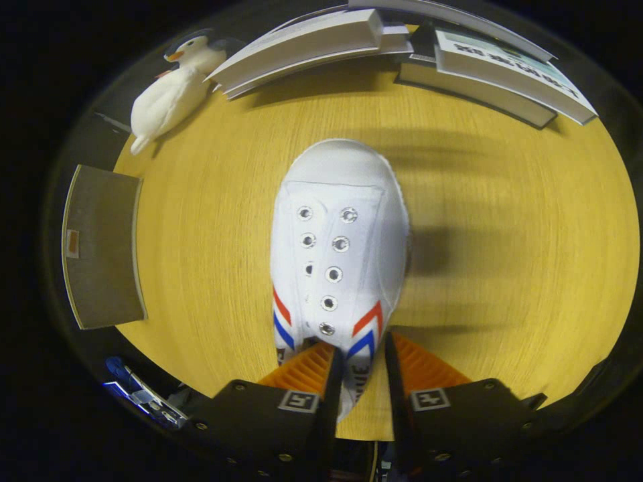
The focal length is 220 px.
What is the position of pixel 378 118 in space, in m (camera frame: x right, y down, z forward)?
(0.045, -0.130, 0.164)

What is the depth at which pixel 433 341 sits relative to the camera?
127 millimetres

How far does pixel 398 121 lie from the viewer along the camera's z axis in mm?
158

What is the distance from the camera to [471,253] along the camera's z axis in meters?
0.128

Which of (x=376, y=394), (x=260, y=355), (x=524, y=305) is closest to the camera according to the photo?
(x=524, y=305)

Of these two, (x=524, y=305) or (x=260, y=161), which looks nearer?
(x=524, y=305)

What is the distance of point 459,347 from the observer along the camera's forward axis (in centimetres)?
12.0

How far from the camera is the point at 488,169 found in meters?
0.129

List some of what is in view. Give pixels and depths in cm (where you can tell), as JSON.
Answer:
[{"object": "white shoe", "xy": [338, 248]}, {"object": "yellow wooden table", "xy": [520, 268], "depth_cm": 11.2}, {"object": "plush penguin", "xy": [172, 90]}]

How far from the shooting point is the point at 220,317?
7.41 inches

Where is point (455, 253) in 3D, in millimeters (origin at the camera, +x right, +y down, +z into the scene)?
(95, 10, 132)

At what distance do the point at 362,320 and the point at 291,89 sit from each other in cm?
28.9

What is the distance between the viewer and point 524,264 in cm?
11.1

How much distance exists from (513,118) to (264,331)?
35.5cm

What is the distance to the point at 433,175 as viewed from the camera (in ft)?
0.470

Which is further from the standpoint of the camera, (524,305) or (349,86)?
(349,86)

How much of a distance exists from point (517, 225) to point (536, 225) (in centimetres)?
2.3

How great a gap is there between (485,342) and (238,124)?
1.184ft
